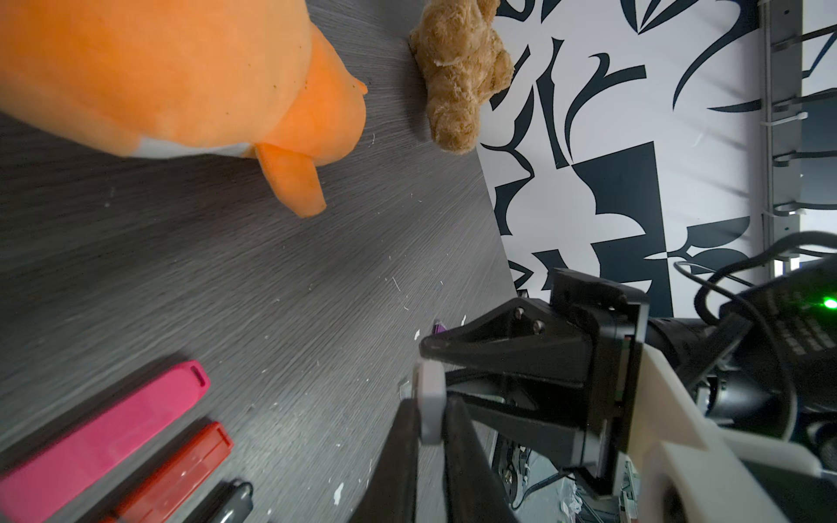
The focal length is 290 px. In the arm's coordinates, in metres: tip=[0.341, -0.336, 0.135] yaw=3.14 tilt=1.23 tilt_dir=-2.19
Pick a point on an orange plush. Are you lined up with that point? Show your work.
Orange plush: pixel (149, 79)
Going straight down, the gripper lands at: (235, 407)
Offset right in the image ≈ -0.084 m
Offset up in the image ≈ 0.080 m
Image right, in the arm's axes = (cos(yaw), sin(yaw)) = (cos(3.14), sin(3.14)) = (-1.000, 0.002)
Image up, in the arm's axes = (-sin(yaw), cos(yaw)) = (-0.002, -1.000)
Move = offset right × image right + offset up × image up = -0.084 × (-1.000, 0.002) + 0.080 × (-0.002, -1.000) = (0.084, -0.080) m
New position = tip + move = (0.341, -0.336) + (0.084, -0.080) = (0.425, -0.416) m
Distance to move = √(0.084² + (-0.080)²) = 0.116 m
Lined up (within 0.02 m)? 0.116 ≥ 0.02, so no
